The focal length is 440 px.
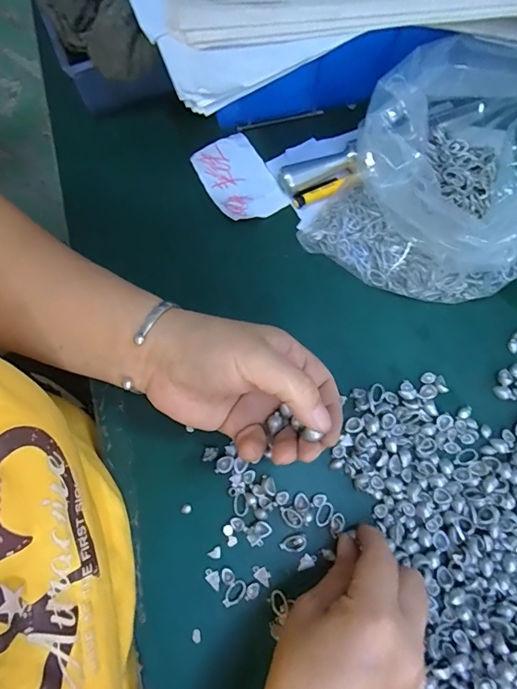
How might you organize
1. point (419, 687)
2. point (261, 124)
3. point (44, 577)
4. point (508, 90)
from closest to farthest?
point (44, 577)
point (419, 687)
point (508, 90)
point (261, 124)

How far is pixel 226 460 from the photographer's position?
30.0 cm

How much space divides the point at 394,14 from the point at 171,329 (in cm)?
23.0

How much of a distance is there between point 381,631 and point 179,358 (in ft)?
0.546

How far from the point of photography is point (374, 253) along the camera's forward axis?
1.082 feet

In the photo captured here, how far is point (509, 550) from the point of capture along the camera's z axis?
0.291 m

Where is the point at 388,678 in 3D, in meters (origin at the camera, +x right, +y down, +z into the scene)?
(0.061, 0.158, 0.209)

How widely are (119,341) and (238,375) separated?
0.070m

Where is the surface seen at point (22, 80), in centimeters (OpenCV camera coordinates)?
(-68.3, -76.4, 127.3)

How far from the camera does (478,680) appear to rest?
267mm

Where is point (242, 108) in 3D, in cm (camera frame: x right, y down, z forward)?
(-1.3, -18.6, 34.9)

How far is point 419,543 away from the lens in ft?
0.958

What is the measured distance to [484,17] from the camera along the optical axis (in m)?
0.265

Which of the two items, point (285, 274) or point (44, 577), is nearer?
point (44, 577)

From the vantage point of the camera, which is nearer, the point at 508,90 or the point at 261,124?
the point at 508,90

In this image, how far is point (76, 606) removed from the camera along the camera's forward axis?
0.204 m

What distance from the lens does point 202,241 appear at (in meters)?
0.347

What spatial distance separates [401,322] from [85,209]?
0.258 metres

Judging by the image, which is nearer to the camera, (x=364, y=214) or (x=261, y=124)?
(x=364, y=214)

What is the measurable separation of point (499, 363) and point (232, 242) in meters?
0.220

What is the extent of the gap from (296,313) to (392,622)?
0.667 ft

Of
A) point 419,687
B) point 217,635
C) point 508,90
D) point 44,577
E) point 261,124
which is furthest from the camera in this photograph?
point 261,124

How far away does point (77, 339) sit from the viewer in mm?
246
